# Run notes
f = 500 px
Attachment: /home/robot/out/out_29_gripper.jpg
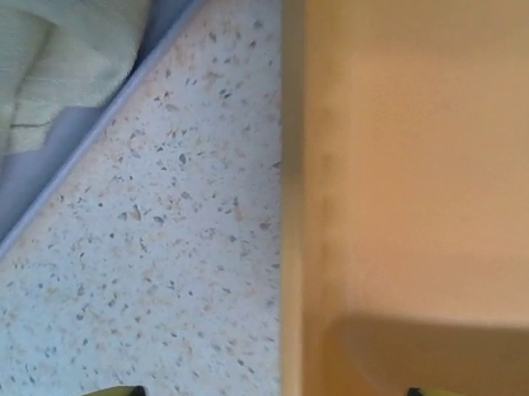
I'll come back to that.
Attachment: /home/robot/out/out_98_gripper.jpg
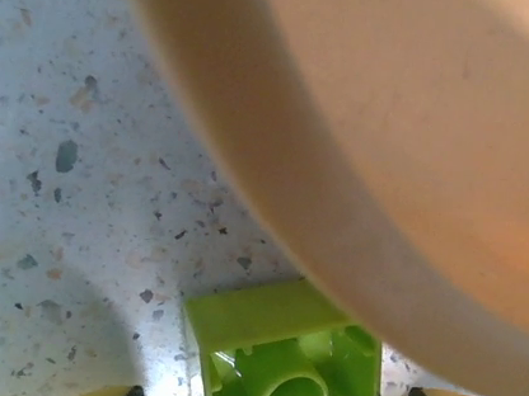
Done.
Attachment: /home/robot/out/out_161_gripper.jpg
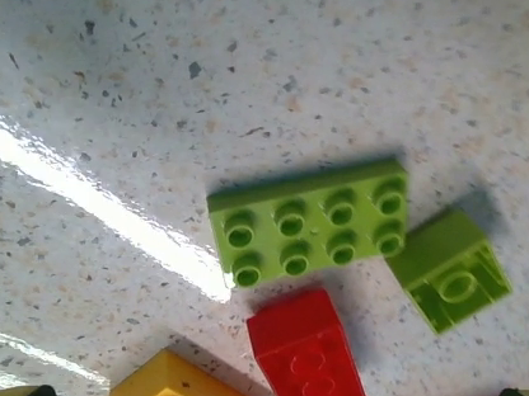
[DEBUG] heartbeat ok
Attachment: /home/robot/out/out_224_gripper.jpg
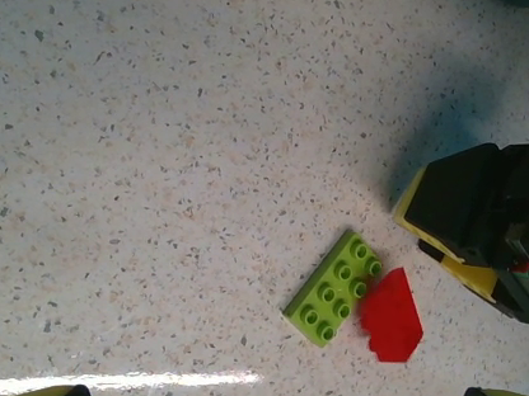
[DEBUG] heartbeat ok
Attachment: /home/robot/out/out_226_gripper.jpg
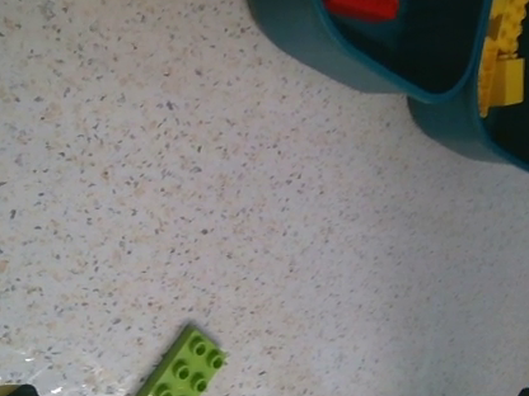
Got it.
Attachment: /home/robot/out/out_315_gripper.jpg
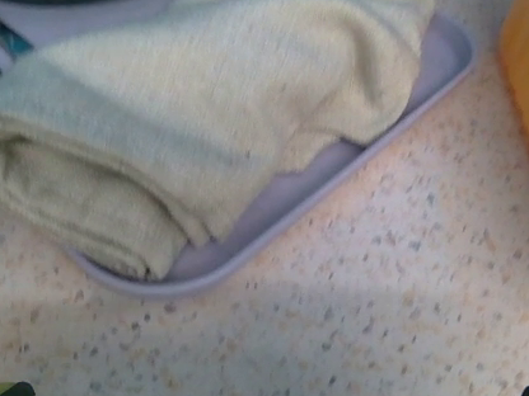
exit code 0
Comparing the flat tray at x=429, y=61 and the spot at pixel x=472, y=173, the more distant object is the flat tray at x=429, y=61.
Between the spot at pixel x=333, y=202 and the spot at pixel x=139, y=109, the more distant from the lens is the spot at pixel x=333, y=202.
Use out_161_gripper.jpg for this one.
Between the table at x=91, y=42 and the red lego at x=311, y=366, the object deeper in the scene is the red lego.
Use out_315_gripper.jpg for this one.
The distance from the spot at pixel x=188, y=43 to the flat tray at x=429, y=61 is 13.7 cm.
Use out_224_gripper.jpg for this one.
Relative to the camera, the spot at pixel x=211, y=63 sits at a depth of 24.6 cm.
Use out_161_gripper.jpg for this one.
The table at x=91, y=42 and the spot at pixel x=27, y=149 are 3.5 cm apart.
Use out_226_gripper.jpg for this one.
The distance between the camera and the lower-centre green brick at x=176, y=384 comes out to 27.5 cm.
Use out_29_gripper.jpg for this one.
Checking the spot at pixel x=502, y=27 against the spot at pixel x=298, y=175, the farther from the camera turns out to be the spot at pixel x=502, y=27.
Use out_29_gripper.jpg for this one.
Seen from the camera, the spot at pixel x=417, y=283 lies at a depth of 18.0 cm.
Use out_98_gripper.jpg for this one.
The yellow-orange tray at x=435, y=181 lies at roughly 10.3 cm from the camera.
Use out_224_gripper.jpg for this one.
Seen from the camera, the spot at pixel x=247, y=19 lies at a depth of 25.4 cm.
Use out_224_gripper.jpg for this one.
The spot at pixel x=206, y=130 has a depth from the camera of 24.7 cm.
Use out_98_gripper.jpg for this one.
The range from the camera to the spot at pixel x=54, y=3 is 7.8 cm.
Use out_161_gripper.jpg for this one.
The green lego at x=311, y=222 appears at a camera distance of 15.7 cm.
